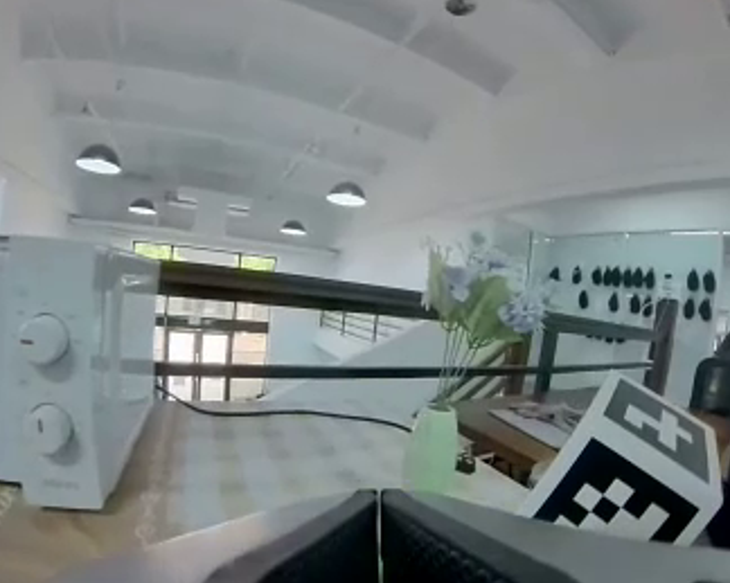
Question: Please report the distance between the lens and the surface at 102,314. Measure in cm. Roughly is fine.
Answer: 25

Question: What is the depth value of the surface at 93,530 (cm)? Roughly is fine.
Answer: 22

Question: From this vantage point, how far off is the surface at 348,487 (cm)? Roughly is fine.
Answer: 38

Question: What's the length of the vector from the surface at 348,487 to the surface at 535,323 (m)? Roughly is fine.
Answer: 0.29

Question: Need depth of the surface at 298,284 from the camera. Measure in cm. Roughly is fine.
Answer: 79

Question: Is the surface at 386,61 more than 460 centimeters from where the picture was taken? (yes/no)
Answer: No.

